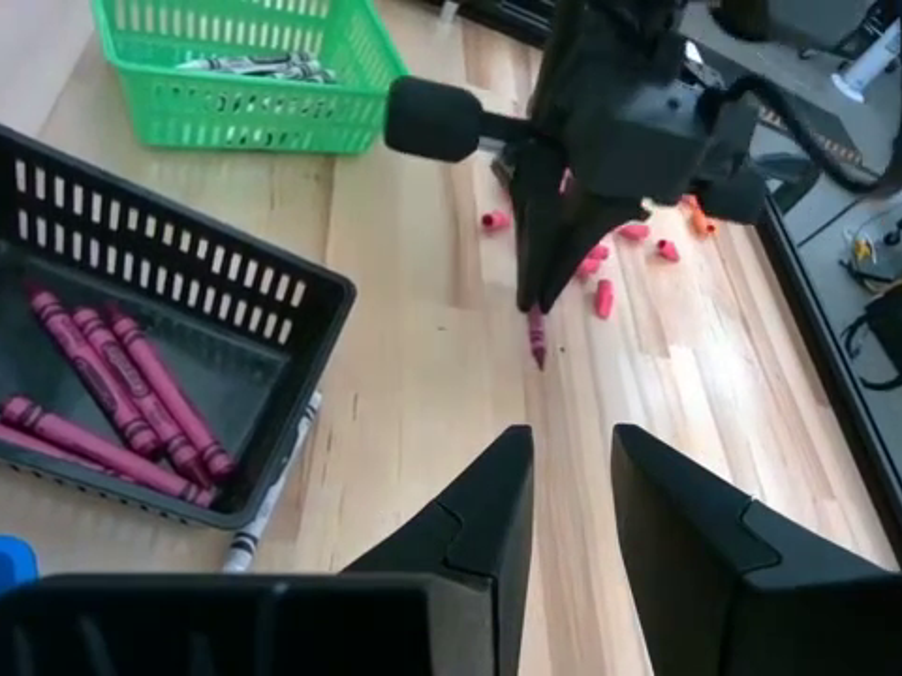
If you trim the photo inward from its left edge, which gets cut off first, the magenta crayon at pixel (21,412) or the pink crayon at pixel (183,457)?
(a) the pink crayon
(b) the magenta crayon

b

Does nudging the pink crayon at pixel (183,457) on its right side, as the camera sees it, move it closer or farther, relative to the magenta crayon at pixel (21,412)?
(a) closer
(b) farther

a

